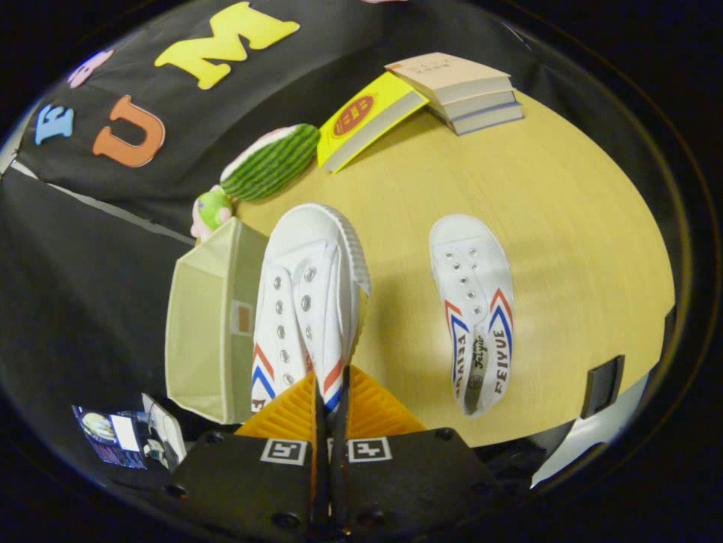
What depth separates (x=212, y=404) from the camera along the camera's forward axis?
0.891ft

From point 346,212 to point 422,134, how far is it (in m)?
0.24

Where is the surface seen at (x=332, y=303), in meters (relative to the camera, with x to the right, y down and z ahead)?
(-0.015, 0.019, 0.124)

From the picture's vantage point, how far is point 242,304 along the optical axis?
0.25 m

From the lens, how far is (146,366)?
752mm

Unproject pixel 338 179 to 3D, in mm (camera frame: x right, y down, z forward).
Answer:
(-43, -220, 485)

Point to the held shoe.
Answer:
(309, 302)

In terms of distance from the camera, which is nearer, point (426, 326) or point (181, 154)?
point (426, 326)

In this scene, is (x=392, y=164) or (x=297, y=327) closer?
(x=297, y=327)

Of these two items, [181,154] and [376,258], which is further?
[181,154]

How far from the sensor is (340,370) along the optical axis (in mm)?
116

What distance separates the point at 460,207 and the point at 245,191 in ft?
1.61

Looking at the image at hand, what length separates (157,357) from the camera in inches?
32.17

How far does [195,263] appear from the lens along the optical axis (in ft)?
1.23

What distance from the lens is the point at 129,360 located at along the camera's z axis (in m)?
0.69

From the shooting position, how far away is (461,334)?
0.25 meters

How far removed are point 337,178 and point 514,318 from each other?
437 millimetres

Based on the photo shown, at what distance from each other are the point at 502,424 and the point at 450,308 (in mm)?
194

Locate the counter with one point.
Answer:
[557, 226]
